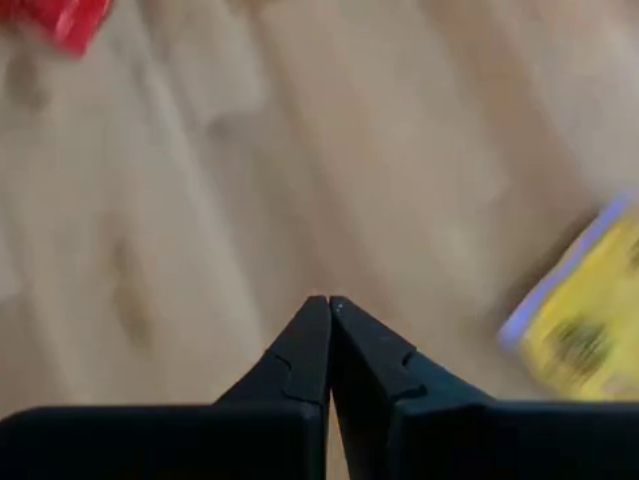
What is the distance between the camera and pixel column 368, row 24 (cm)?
Approx. 21.7cm.

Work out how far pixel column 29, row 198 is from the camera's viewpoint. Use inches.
Approx. 7.6in.

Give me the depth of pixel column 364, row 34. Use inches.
Approx. 8.5in.

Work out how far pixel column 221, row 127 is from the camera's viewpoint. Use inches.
Approx. 8.0in.

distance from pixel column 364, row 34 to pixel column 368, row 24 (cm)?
Approx. 0.6cm.

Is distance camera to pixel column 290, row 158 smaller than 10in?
Yes.

